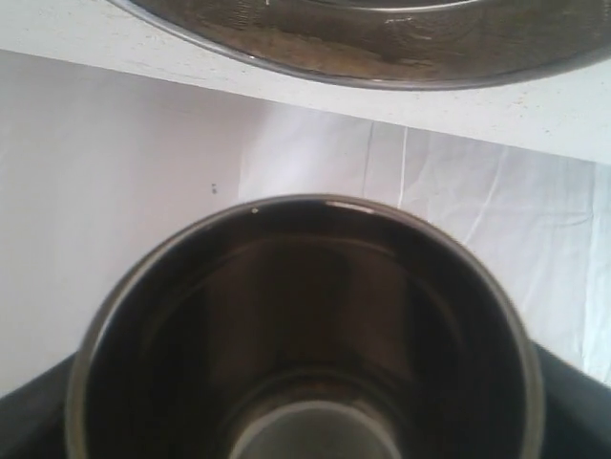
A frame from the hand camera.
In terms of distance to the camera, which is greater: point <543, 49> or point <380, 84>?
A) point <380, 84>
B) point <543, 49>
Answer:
A
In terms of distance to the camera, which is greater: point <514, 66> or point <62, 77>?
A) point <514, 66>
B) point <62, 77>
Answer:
B
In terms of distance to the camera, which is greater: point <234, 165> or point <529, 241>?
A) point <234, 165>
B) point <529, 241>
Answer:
B
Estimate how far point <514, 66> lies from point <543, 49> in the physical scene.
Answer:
1.3 centimetres
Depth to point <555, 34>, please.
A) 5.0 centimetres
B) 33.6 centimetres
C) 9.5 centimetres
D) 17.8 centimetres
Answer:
D
